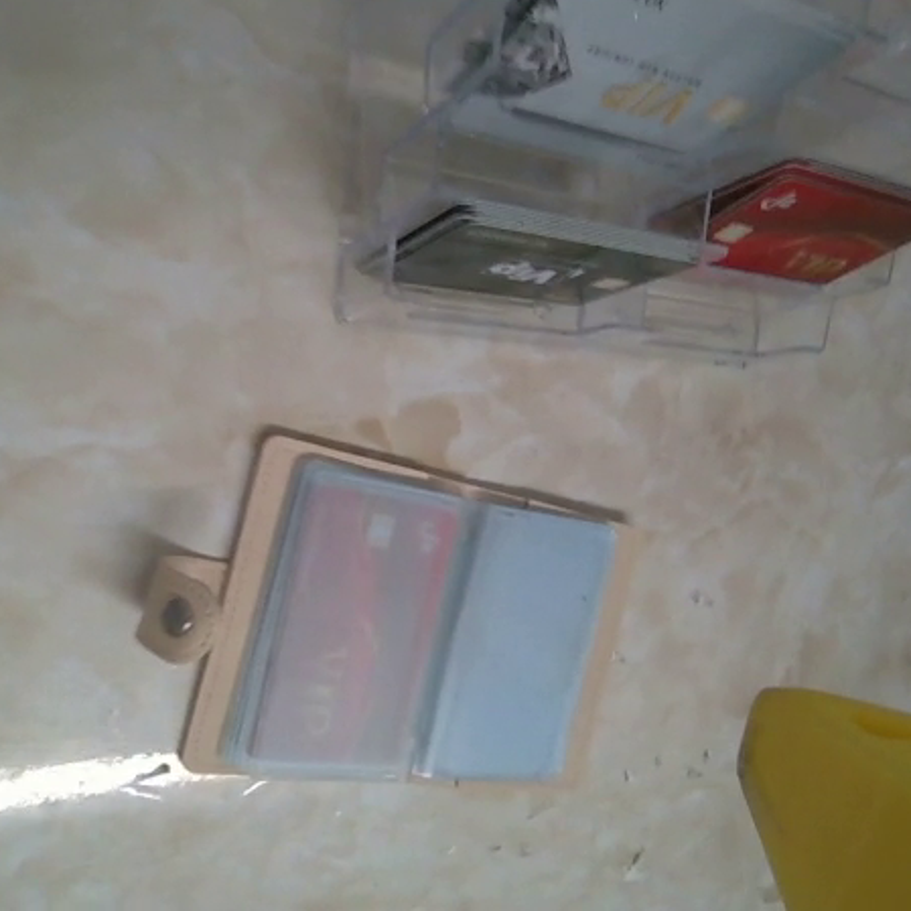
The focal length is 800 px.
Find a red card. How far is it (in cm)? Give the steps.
Position in the image: (356, 627)
Edge pixels: (327, 762), (385, 492)
Apparent span = sqrt((385 - 327)^2 + (762 - 492)^2) = 276 px
Physical span: about 8.7 cm
Distance from the camera = focal length * physical span / apparent span = 800 * 8.7 / 276 = 25.2 cm
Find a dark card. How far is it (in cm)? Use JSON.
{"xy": [518, 258], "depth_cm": 23.0}
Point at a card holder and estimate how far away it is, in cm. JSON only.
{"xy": [406, 638], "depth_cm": 26.0}
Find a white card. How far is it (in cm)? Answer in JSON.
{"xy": [660, 59], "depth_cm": 19.5}
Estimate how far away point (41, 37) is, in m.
0.205
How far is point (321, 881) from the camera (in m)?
0.263
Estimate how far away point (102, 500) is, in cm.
22.2
